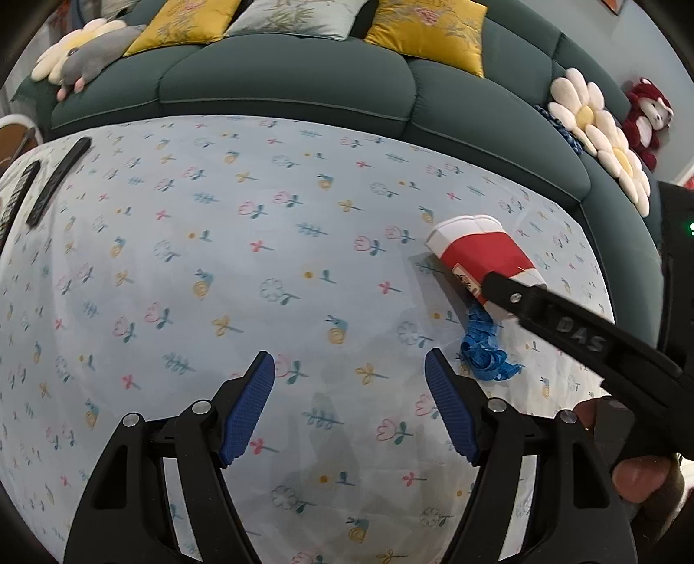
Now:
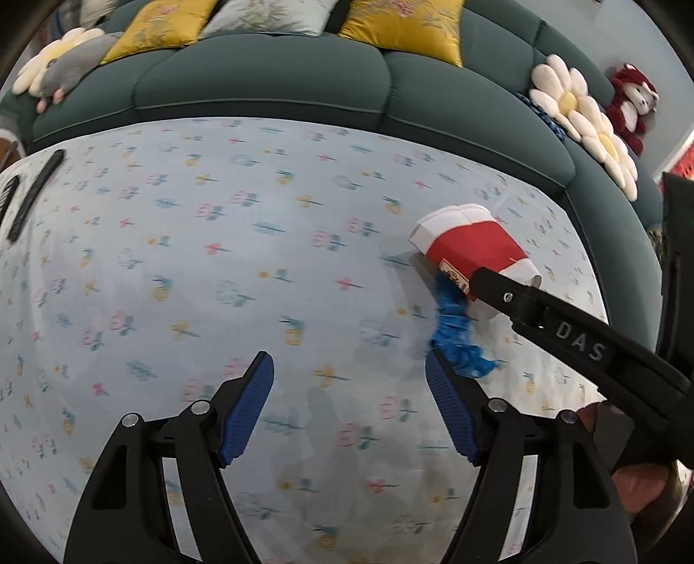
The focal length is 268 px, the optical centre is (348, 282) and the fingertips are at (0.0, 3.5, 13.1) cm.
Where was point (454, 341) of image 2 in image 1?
[483, 345]
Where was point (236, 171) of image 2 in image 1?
[276, 171]
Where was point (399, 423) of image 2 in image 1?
[431, 420]
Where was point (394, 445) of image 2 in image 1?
[426, 440]
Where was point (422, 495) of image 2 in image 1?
[447, 489]
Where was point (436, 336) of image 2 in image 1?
[468, 340]
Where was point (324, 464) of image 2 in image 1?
[361, 458]
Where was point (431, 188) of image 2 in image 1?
[461, 200]
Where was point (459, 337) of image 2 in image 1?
[488, 341]
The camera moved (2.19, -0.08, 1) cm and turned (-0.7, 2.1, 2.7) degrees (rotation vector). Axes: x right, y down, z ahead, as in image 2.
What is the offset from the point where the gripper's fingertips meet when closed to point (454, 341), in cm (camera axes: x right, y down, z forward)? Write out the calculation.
Match in image 1: (483, 345)
Lens distortion: too large to triangulate
Depth ≈ 16.4 cm
Right of the camera ≈ 7.0 cm
Down from the camera ≈ 3.9 cm
Offset = (right, down, depth) − fingertips = (7.0, 3.9, 16.4) − (0.0, 3.5, 13.1) = (7.0, 0.4, 3.3) cm
Between the fingers? no
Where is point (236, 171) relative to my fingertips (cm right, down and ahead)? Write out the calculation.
Match in image 1: (276, 171)
Lens distortion: too large to triangulate
Depth ≈ 21.0 cm
Right of the camera ≈ -10.0 cm
Down from the camera ≈ -9.9 cm
Offset = (right, down, depth) − fingertips = (-10.0, -9.9, 21.0) − (0.0, 3.5, 13.1) = (-10.0, -13.4, 7.9) cm
Between the fingers? no
